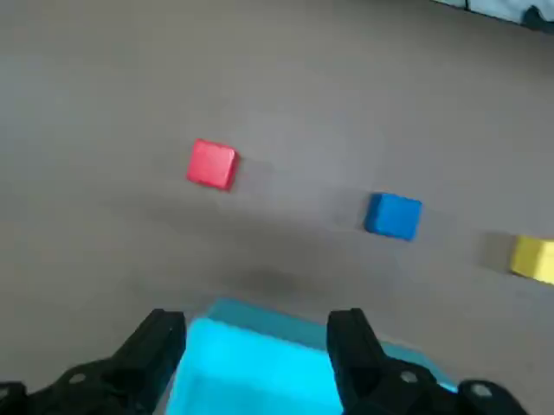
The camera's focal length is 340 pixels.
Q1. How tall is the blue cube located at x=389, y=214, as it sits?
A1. It's 0.053 meters tall.

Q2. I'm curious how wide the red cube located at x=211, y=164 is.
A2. I'd estimate 0.053 meters.

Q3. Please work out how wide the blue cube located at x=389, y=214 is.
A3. Approximately 0.061 meters.

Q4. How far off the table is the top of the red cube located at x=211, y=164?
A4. Its top is 0.046 meters up.

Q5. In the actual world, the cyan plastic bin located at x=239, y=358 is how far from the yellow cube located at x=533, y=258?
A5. Roughly 0.405 meters in a straight line.

